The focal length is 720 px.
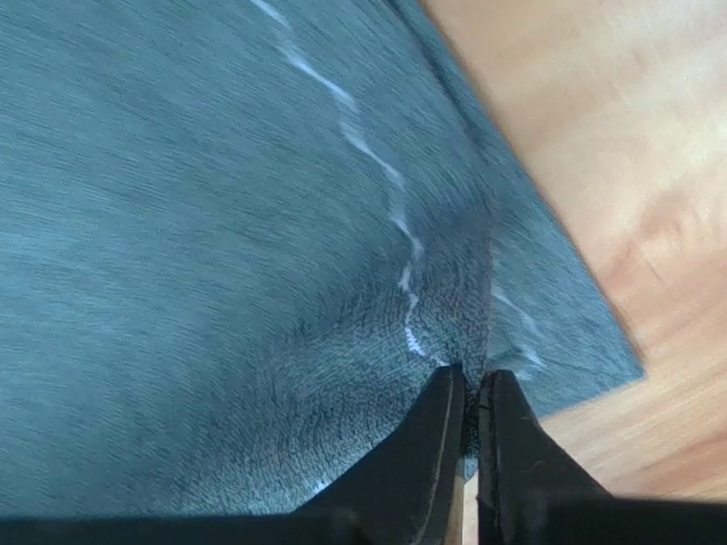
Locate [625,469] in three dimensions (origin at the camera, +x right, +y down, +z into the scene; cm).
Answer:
(8.6, 6.5, 22.4)

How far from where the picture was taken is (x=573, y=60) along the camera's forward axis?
15.8 cm

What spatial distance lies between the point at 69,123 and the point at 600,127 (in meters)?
0.130

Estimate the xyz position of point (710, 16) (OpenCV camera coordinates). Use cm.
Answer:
(7.4, -5.5, 14.7)

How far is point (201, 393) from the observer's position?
232 millimetres

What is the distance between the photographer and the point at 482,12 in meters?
0.156

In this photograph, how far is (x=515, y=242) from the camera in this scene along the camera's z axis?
0.606 feet

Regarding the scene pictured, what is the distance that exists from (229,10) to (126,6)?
2.3 centimetres

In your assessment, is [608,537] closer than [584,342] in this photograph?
Yes

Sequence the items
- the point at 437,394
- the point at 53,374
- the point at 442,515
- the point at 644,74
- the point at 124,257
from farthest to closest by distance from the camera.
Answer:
the point at 53,374, the point at 124,257, the point at 644,74, the point at 437,394, the point at 442,515

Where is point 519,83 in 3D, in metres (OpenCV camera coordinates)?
(0.036, -0.043, 0.163)

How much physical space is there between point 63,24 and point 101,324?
0.089 metres

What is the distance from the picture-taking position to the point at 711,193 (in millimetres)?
168

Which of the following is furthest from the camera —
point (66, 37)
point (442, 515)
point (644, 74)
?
point (66, 37)

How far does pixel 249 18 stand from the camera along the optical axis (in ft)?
0.550

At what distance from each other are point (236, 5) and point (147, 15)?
0.021m

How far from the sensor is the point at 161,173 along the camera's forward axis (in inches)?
7.67

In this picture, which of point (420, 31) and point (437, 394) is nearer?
point (437, 394)

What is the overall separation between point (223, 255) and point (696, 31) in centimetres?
13.2

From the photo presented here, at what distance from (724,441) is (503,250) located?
9.9 centimetres

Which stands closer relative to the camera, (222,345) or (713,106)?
(713,106)

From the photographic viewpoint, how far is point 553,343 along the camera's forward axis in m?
0.199

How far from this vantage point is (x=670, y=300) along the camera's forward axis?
18.6 cm
